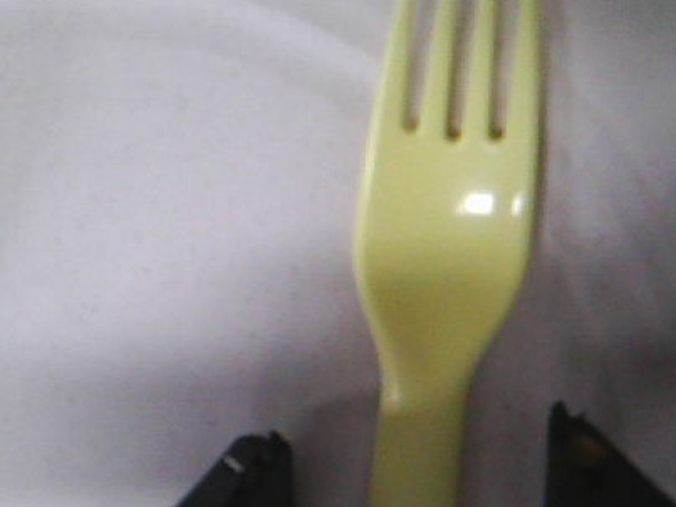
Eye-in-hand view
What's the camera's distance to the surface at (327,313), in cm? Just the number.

12.7

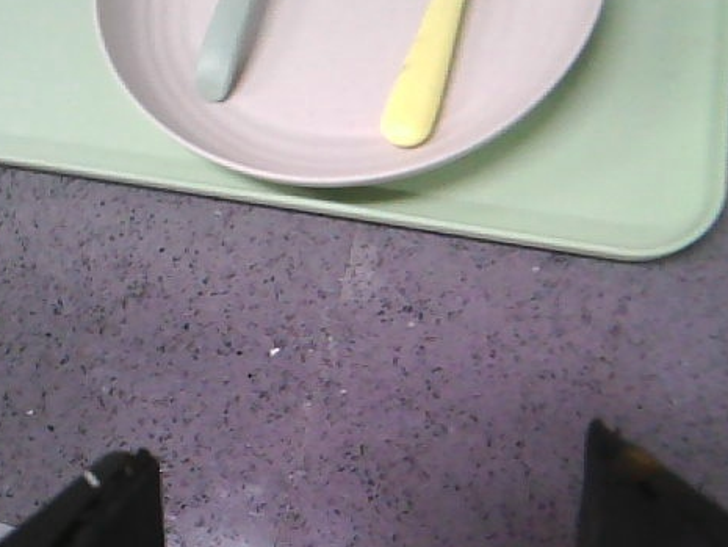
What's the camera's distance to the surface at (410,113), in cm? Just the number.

32.8

